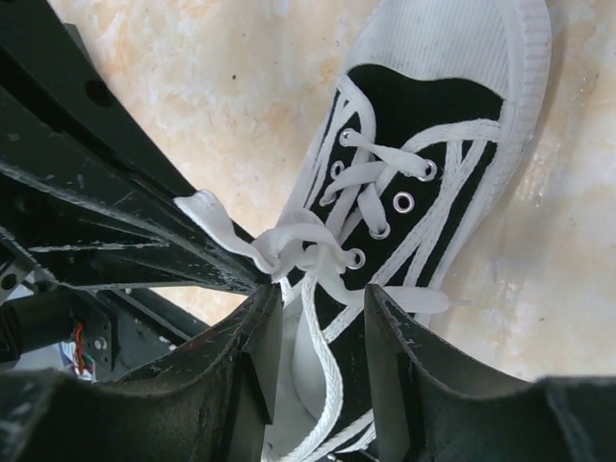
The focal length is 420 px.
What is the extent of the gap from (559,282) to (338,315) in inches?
4.05

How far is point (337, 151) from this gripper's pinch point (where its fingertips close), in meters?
0.070

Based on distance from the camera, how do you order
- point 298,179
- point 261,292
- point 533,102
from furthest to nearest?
point 298,179, point 533,102, point 261,292

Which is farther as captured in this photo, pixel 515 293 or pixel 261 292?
pixel 515 293

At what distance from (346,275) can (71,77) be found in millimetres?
116

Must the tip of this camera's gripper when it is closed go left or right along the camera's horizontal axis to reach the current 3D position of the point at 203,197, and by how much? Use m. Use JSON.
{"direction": "left", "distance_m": 0.037}

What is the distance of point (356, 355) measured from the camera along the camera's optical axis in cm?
17.4

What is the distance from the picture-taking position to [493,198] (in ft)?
0.583

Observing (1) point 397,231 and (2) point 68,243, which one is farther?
(1) point 397,231

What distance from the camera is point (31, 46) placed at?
0.116 m

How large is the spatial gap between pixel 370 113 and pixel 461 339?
0.126 meters

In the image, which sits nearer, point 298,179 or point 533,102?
point 533,102

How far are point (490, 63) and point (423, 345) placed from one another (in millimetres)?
113

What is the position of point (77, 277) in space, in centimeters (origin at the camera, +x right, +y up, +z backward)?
(-8.7, -1.8, -16.2)

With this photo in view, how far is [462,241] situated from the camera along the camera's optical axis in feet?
0.567

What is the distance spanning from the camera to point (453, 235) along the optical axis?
0.548ft

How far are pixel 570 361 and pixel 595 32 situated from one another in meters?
0.142

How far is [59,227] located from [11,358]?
15.45 inches

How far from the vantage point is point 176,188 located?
13.7 cm

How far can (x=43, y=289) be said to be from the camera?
0.537 meters

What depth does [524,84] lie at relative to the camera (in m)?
0.150

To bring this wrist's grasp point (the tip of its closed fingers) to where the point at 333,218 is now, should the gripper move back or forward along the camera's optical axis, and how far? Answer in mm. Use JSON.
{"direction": "forward", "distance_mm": 26}

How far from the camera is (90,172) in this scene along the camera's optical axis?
0.403ft

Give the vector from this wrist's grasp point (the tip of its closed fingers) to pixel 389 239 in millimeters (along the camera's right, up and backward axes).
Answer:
(29, 18, -19)

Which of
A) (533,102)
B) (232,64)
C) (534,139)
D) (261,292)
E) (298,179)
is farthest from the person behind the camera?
(232,64)

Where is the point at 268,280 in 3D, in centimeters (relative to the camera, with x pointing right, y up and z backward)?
(-1.4, -1.8, -14.9)

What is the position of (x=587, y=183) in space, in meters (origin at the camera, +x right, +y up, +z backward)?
(0.119, 0.020, -0.169)
